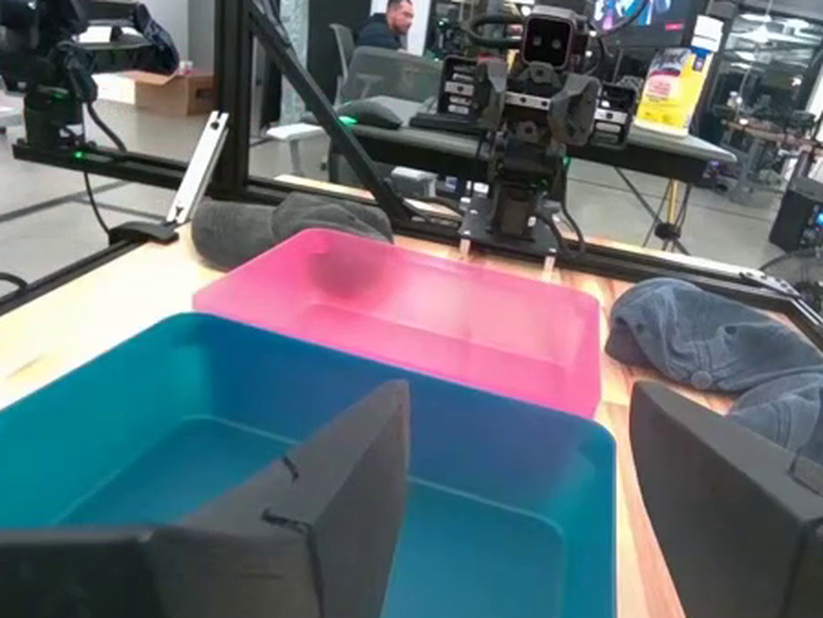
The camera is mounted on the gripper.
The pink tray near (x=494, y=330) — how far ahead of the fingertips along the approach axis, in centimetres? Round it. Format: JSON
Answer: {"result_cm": 38}
